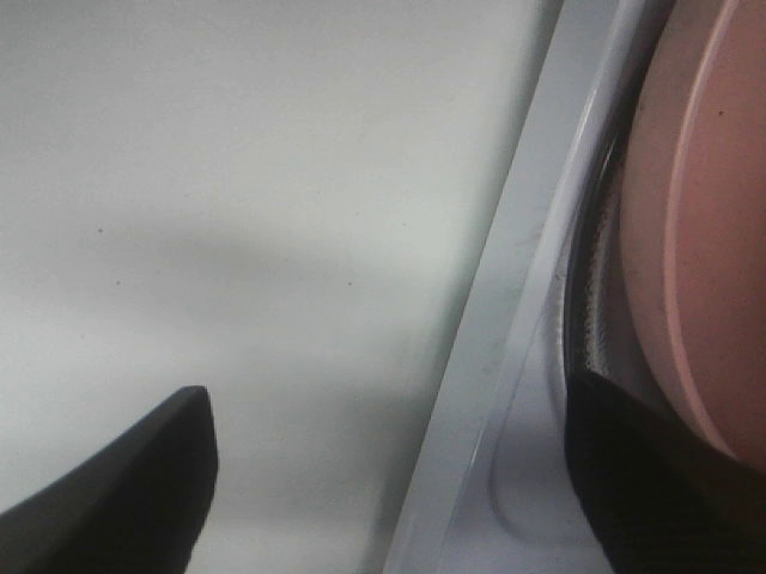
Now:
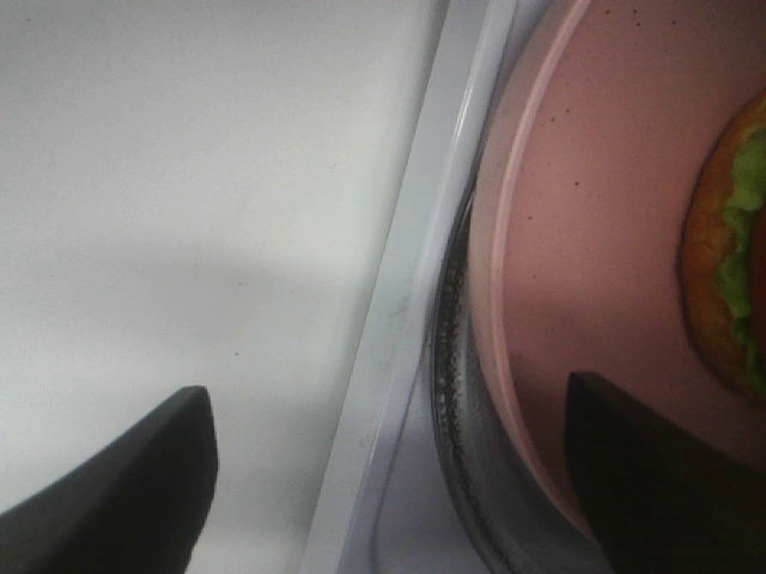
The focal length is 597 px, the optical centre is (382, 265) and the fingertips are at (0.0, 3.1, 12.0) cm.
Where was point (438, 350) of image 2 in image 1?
[573, 277]
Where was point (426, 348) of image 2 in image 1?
[559, 275]
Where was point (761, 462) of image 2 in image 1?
out of view
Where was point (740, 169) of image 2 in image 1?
out of view
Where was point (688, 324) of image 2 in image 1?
out of view
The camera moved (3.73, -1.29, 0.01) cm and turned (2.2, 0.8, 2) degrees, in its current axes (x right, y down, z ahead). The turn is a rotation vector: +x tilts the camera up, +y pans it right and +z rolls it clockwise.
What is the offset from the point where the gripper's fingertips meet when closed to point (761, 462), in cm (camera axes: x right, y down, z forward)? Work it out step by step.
In image 1: out of view, so can't triangulate
Depth: about 20.2 cm
Right of the camera = (x - centre x) * depth / focal length = (761 - 382) * 20.2 / 597 = 12.8 cm
Down from the camera = (y - centre y) * depth / focal length = (462 - 265) * 20.2 / 597 = 6.7 cm
Offset = (right, down, depth) - fingertips = (12.8, 6.7, 20.2) - (0.0, 3.1, 12.0) = (12.8, 3.6, 8.2) cm
Between the fingers? no
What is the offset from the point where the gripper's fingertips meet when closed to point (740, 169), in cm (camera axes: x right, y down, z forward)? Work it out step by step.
In image 1: out of view, so can't triangulate
Depth: about 15.6 cm
Right of the camera: about 9.2 cm
Down from the camera: about -2.5 cm
Offset = (right, down, depth) - fingertips = (9.2, -2.5, 15.6) - (0.0, 3.1, 12.0) = (9.2, -5.6, 3.6) cm
Between the fingers? no
